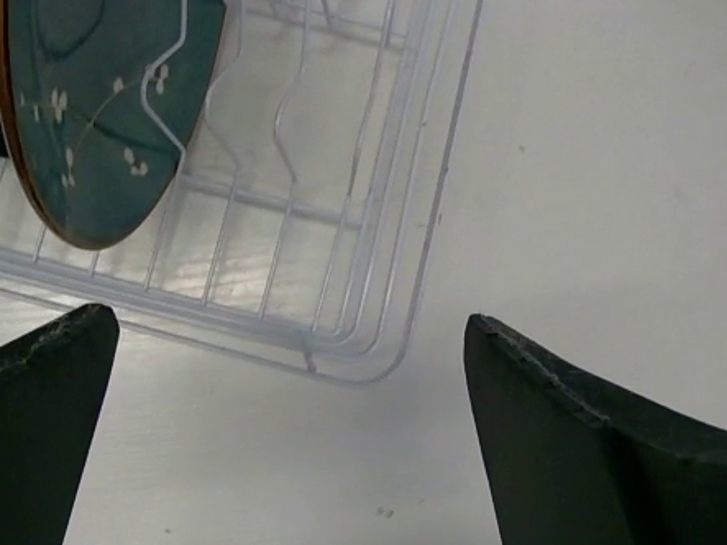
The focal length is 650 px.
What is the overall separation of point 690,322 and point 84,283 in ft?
1.152

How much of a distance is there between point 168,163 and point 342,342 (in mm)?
135

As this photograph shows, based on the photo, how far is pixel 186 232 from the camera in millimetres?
352

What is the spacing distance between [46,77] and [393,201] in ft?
0.725

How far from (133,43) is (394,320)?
0.662 ft

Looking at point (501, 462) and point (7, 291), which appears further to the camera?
point (7, 291)

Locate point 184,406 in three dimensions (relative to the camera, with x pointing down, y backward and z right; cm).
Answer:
(7.3, -34.6, -9.7)

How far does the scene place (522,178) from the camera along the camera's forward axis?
15.28 inches

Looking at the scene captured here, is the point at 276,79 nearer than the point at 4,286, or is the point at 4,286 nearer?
the point at 4,286

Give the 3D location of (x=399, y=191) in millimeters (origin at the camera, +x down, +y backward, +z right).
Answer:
(-47, -375, 20)

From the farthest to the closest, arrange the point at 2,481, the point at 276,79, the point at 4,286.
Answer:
the point at 276,79 → the point at 4,286 → the point at 2,481

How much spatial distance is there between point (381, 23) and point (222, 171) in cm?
13.0

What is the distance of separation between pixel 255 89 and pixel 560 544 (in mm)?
318

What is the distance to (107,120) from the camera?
239 mm

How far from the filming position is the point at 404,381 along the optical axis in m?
0.367

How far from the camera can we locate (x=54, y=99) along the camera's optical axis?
0.630 feet

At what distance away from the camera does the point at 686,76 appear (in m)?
0.411

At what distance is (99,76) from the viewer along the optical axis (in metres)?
0.223

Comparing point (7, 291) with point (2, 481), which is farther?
point (7, 291)

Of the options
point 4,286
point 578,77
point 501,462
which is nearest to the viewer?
point 501,462

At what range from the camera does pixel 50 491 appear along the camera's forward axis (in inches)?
4.48

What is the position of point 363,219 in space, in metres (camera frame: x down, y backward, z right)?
(-0.031, -0.370, 0.000)

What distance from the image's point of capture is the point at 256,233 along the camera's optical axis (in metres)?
0.359
